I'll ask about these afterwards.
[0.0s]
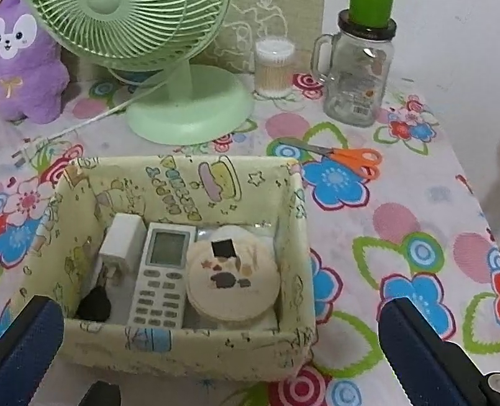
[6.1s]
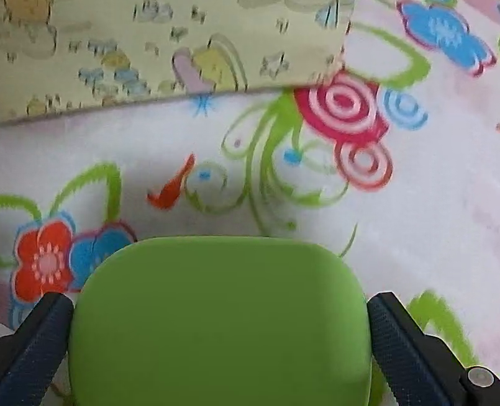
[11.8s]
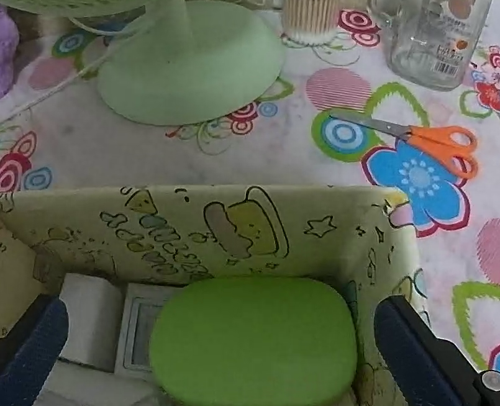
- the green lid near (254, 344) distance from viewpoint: 16.0 cm
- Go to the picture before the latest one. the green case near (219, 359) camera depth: 9.9 cm
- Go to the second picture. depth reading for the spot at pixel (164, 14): 13.5 cm
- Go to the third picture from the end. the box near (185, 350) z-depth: 21.1 cm
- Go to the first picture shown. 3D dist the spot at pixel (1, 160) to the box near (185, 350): 41.3 cm
